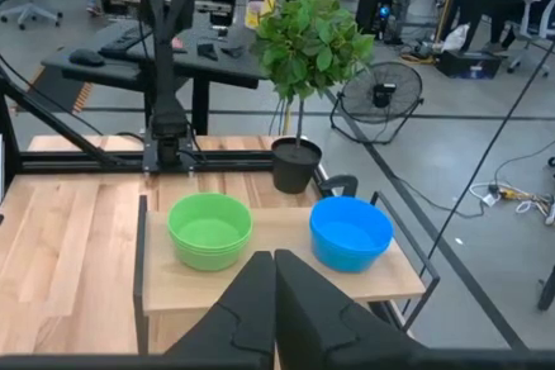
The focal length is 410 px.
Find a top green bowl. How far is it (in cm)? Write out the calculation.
Pixel: (208, 216)
Opposite edges: (169, 222), (251, 222)
Size in pixels = 251 - 169 = 82 px
Real size ≈ 11.9 cm
Distance = focal length * real size / size in pixels = 410 * 11.9 / 82 = 59.5 cm
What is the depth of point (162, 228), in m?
0.633
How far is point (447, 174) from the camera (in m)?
2.656
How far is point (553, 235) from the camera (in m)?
2.258
